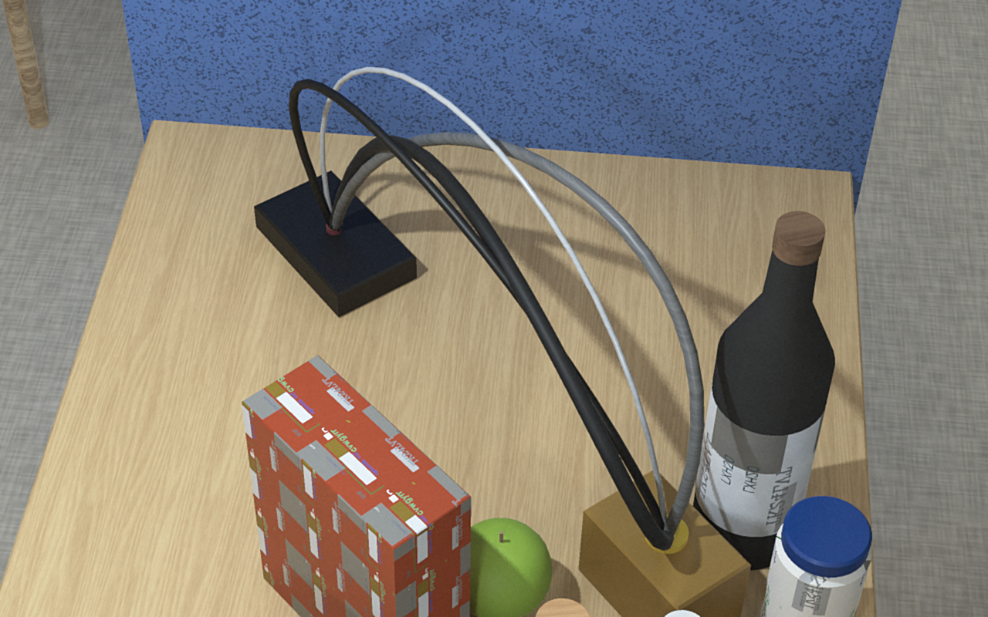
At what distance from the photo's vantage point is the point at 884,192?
8.237 feet

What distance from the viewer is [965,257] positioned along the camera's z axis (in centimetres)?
242.9

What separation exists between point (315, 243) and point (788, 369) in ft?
1.532

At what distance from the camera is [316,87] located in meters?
1.324

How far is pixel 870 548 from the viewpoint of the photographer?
1.224 meters

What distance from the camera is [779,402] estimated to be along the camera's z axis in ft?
3.913

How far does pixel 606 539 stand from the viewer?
126.2 cm

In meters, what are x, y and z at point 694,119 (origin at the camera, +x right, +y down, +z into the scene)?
(0.169, -0.159, 1.585)

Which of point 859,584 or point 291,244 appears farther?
point 291,244

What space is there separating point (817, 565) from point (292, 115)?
520 mm

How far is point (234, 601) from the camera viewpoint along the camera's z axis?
1.302 metres

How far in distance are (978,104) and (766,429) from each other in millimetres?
1552

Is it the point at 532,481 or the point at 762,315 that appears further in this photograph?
the point at 532,481

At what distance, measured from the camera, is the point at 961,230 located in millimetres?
2464

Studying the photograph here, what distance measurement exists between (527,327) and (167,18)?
39.9cm

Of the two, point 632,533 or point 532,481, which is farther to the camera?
point 532,481

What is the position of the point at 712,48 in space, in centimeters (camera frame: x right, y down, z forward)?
(17.7, -21.1, 152.8)
